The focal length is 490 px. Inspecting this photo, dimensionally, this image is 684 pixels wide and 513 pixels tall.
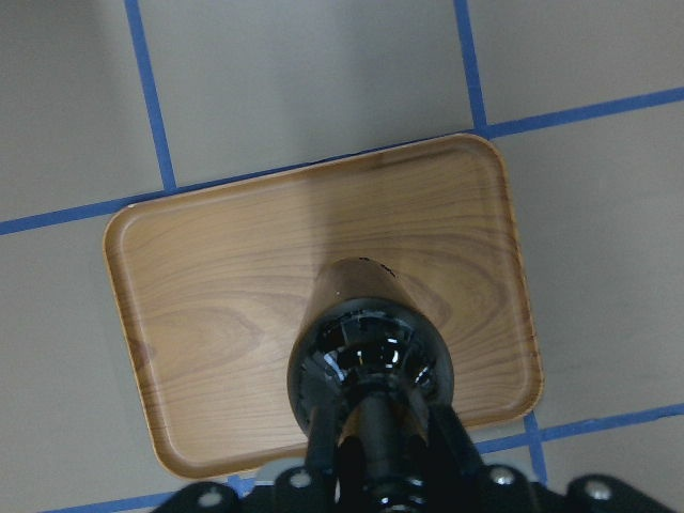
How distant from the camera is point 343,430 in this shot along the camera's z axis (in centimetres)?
16.1

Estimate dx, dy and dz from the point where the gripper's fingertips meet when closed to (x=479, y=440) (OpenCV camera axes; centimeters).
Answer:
(9.5, 9.0, 23.7)

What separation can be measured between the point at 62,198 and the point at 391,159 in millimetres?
259

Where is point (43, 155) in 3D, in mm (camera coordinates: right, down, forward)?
(-237, -78, 385)

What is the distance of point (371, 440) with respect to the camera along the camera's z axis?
0.143 meters

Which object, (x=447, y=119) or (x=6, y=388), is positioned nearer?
(x=447, y=119)

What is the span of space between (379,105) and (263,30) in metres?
0.104

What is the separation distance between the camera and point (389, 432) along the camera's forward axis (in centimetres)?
14.6

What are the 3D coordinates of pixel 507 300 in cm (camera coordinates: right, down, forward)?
(12.4, 3.5, 38.4)

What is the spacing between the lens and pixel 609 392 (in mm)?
391

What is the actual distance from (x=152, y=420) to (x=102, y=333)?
0.263ft

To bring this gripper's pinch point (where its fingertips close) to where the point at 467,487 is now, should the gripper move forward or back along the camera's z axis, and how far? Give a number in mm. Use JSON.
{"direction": "back", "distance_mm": 44}

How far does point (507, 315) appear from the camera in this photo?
385mm

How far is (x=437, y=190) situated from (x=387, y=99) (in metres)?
0.079

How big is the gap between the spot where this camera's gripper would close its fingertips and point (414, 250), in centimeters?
23.4

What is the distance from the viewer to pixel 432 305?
38.5cm

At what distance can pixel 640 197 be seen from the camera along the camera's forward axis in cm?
37.7

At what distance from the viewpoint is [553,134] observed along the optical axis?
37.5 centimetres

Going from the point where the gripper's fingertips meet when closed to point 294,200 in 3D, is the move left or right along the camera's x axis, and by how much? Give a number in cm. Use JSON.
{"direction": "left", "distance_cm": 5.2}

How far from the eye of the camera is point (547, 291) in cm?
38.5

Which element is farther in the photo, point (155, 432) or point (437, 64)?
point (155, 432)

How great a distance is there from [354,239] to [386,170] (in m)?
0.058

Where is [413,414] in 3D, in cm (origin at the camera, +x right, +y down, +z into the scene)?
(2.2, 5.2, 16.3)

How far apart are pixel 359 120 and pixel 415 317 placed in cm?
21.3
